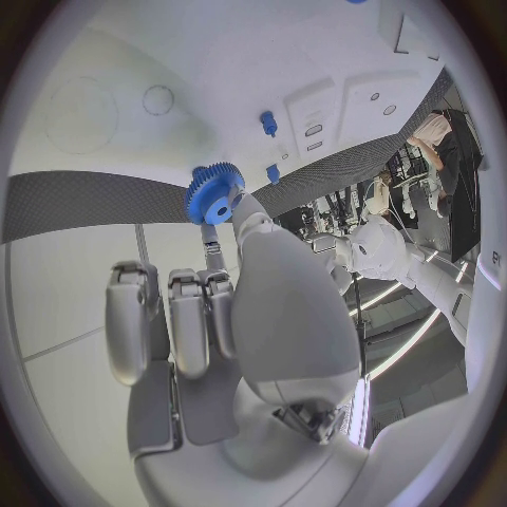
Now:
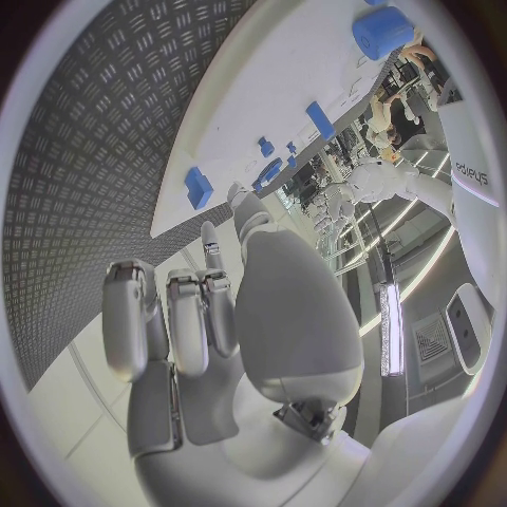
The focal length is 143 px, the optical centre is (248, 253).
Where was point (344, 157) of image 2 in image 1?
[340, 219]
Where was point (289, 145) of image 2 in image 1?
[266, 115]
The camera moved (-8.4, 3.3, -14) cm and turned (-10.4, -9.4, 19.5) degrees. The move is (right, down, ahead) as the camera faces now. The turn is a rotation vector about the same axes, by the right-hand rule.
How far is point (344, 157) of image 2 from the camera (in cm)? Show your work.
Match in image 1: (340, 219)
Lens distortion: too large to triangulate
Depth by eye ≈ 67.5 cm
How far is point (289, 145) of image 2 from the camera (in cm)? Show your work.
Match in image 1: (266, 115)
Lens distortion: too large to triangulate
Depth by eye ≈ 23.3 cm
